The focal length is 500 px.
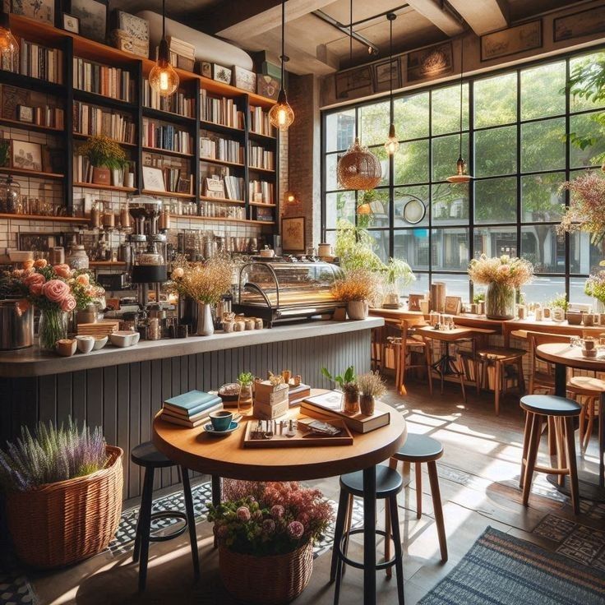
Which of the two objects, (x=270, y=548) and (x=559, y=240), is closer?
(x=270, y=548)

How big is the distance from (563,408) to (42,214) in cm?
482

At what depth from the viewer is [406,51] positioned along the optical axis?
686 centimetres

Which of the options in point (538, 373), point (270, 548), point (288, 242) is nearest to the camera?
point (270, 548)

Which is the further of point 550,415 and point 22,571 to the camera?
point 550,415

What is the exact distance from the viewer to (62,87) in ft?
16.6

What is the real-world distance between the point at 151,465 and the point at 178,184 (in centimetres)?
450

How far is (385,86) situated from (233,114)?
217 centimetres

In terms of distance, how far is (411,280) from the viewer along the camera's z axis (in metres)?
6.96

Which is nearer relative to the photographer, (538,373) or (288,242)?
(538,373)

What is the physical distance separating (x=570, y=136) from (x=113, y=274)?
17.3ft

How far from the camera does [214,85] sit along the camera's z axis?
21.0ft

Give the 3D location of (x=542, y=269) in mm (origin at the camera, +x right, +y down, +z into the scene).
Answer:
(2842, -395, 5980)

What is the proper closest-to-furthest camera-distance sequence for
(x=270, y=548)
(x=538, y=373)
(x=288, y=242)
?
(x=270, y=548), (x=538, y=373), (x=288, y=242)

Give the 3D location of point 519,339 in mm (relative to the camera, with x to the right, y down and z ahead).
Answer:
(2601, 449, 6055)

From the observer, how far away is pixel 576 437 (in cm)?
461

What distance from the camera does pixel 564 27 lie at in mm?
5566

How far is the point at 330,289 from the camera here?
177 inches

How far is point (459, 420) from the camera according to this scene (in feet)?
16.4

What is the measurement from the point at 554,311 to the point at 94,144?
5222 millimetres

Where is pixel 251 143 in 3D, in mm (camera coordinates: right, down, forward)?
(-738, -2285, 7242)

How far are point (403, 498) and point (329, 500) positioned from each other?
1.65 ft

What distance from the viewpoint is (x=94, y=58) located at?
5520mm
